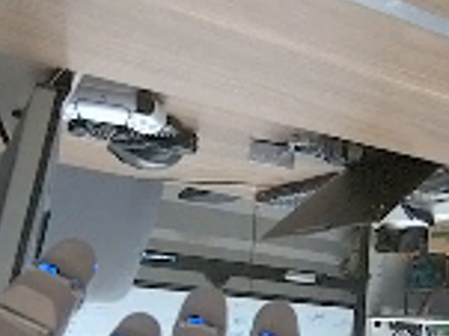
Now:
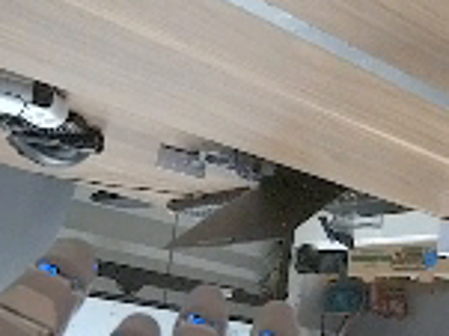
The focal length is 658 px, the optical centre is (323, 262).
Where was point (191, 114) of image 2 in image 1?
[290, 106]
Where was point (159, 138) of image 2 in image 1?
[251, 133]
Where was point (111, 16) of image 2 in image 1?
[226, 23]
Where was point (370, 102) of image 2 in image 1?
out of view
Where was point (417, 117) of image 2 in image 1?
out of view
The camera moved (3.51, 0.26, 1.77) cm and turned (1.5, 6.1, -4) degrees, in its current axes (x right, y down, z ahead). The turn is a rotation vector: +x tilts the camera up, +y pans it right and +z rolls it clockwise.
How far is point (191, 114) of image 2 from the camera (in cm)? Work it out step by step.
Same point in image 1: (290, 106)
Lens distortion: small, but non-square pixels can throw off triangulation
Depth ≈ 61.1 cm
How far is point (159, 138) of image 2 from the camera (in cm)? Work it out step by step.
Same point in image 1: (251, 133)
Lens distortion: small, but non-square pixels can throw off triangulation
Depth ≈ 94.1 cm
